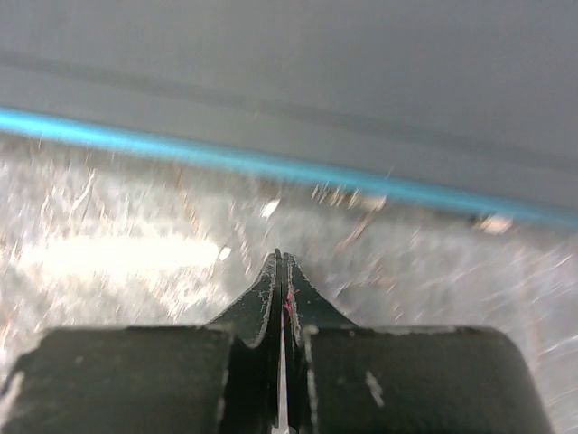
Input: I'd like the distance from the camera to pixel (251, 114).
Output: 4.4 inches
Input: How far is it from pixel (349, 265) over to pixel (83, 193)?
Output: 4.8 inches
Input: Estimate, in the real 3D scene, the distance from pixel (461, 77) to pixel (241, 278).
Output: 3.9 inches
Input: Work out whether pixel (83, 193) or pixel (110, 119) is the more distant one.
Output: Pixel (83, 193)
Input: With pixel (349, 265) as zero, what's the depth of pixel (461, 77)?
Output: -1.8 inches
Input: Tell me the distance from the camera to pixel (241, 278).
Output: 4.7 inches
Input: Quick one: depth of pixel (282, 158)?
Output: 4.5 inches
